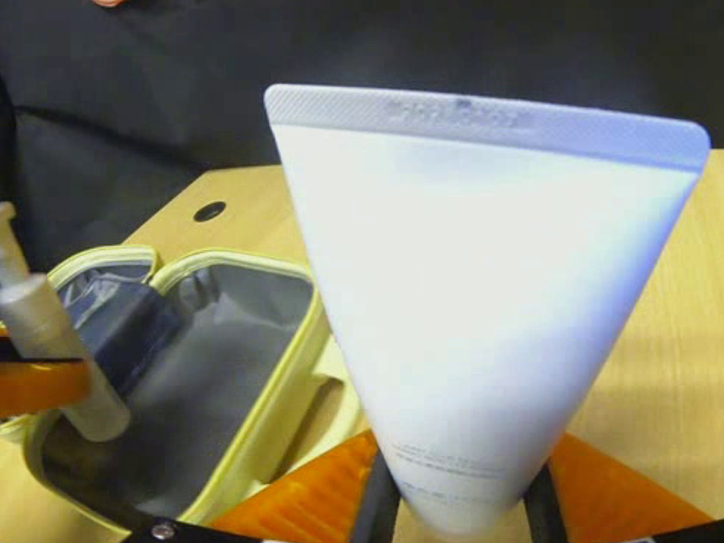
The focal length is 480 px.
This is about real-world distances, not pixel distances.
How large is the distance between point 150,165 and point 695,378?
87.7 cm

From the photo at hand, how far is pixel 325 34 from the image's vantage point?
19.77 inches

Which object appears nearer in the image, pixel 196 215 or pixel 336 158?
pixel 336 158

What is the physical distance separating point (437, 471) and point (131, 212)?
2.744ft

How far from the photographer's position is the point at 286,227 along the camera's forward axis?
59.2 cm

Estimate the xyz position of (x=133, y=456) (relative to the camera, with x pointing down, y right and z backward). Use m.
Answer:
(0.182, -0.203, -0.341)

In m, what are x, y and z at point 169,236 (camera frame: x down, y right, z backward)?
(-0.054, -0.299, -0.685)

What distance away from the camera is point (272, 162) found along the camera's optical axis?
75.1 cm

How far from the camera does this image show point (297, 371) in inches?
11.86

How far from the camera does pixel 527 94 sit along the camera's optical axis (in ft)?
1.559

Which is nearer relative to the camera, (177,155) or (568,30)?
(568,30)

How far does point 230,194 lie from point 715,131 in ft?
2.277

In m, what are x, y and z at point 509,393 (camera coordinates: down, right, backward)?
(0.025, 0.025, -0.077)

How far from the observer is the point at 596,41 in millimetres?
380

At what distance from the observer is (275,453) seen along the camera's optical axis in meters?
0.275

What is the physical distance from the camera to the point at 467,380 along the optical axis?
0.251 feet

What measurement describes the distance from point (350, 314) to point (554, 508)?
3.05 inches

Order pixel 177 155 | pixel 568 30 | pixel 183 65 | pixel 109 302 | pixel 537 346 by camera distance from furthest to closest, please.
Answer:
pixel 177 155, pixel 183 65, pixel 109 302, pixel 568 30, pixel 537 346

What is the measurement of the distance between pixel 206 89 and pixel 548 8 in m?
0.507

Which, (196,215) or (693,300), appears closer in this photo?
(693,300)

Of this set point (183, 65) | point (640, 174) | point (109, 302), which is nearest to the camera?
point (640, 174)

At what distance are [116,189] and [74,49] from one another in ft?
1.028

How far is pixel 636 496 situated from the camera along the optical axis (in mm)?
92
